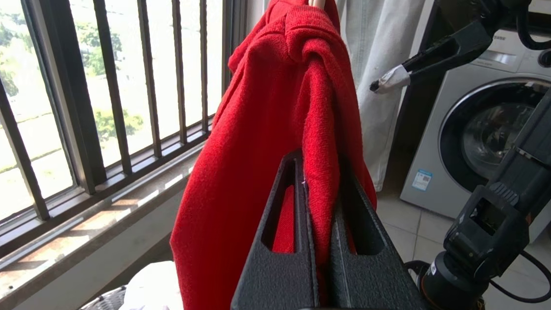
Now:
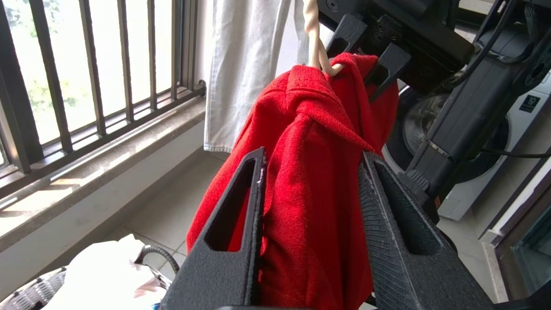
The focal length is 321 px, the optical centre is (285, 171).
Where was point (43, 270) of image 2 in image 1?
[105, 288]
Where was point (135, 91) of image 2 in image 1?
[189, 116]
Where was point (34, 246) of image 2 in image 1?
[96, 264]
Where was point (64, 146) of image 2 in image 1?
[125, 168]
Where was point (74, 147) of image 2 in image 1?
[133, 169]
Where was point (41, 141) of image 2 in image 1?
[105, 164]
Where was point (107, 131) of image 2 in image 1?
[163, 153]
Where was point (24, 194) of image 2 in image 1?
[89, 214]
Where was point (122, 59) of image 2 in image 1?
[177, 85]
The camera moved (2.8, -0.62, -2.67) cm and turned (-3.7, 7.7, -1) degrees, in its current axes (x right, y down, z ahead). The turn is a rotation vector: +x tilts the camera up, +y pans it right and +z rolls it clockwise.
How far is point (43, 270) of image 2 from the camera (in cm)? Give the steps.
Same point in image 1: (105, 288)
Lens distortion: small
With the camera's turn undone = (105, 288) rotated by (3.7, -7.7, 1) degrees = (46, 271)
Shift in x = 46 - 43 = 3 px, too small to triangulate
Estimated depth ~ 90.7 cm
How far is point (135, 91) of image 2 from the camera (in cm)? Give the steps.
Same point in image 1: (189, 116)
Lens distortion: small
With the camera's turn undone = (189, 116) rotated by (3.7, -7.7, 1) degrees = (139, 89)
Shift in x = 139 - 135 = 4 px, too small to triangulate
Estimated depth ~ 116.1 cm
